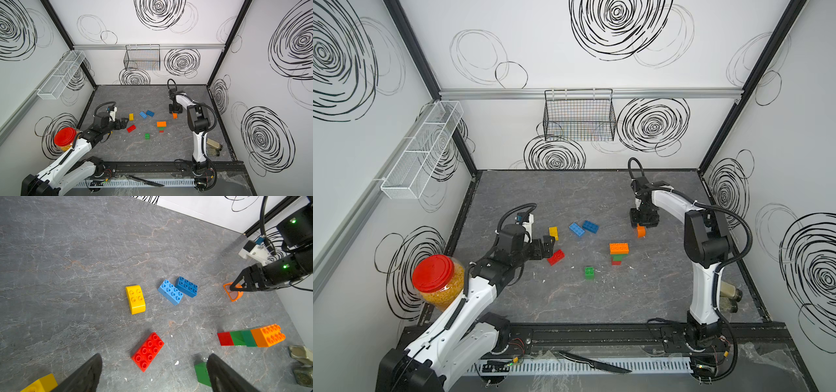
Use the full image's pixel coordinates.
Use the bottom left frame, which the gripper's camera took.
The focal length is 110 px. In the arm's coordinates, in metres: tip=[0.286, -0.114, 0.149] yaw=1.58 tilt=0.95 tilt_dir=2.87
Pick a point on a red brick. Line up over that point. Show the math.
Red brick: pixel (147, 351)
Spot straight below the gripper: (129, 353)
Offset right in the picture: about 0.033 m
Offset up in the picture: about 0.002 m
Picture right, in the arm's axes = (cos(yaw), sin(yaw)) = (cos(1.58), sin(1.58)) = (-0.009, 1.000)
Picture up, in the arm's axes = (-sin(yaw), cos(yaw)) = (-1.000, -0.009)
Move = offset right * picture right + offset up * picture up = 0.033 * (-0.009, 1.000) + 0.002 * (-1.000, -0.009) = (-0.002, 0.033) m
Target = tip + move = (0.286, -0.114) + (-0.002, 0.033) = (0.284, -0.081) m
Length of the move = sqrt((-0.002)^2 + 0.033^2) = 0.033 m
Lined up before the move (within 0.02 m)? 0.033 >= 0.02, so no
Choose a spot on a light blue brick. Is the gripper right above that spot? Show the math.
Light blue brick: pixel (169, 292)
Spot straight below the gripper: (129, 353)
Offset right in the picture: about 0.088 m
Offset up in the picture: about 0.131 m
Picture right, in the arm's axes = (cos(yaw), sin(yaw)) = (cos(1.58), sin(1.58)) = (-0.009, 1.000)
Picture up, in the arm's axes = (-sin(yaw), cos(yaw)) = (-1.000, -0.009)
Move = offset right * picture right + offset up * picture up = 0.088 * (-0.009, 1.000) + 0.131 * (-1.000, -0.009) = (-0.132, 0.087) m
Target = tip + move = (0.286, -0.114) + (-0.132, 0.087) = (0.154, -0.027) m
Length of the move = sqrt((-0.132)^2 + 0.087^2) = 0.158 m
Lined up (within 0.02 m)? 0.158 >= 0.02, so no
